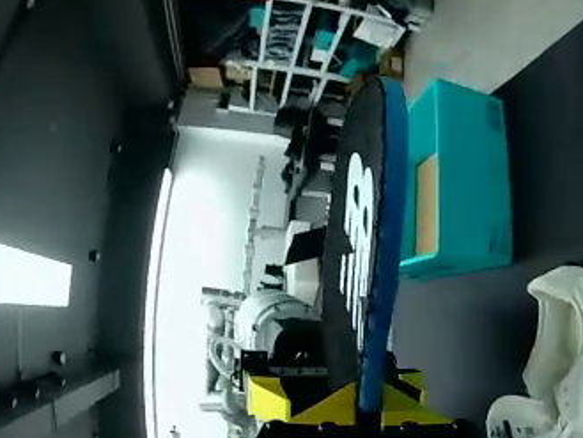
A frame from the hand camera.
**how much deeper in the frame is point <172, 252> than the shoe located at <564, 389>
Options: 460cm | 211cm**
460cm

**How far off is point <318, 80> from whoever took this picture?
Options: 1345cm | 779cm | 451cm | 261cm**
451cm

**what's the real distance point <197, 190> to the shoe located at <564, 389>
Options: 228cm | 505cm | 339cm | 153cm**
505cm

**I'd like the distance from the camera to point <89, 304>.
Options: 442cm | 906cm**
442cm

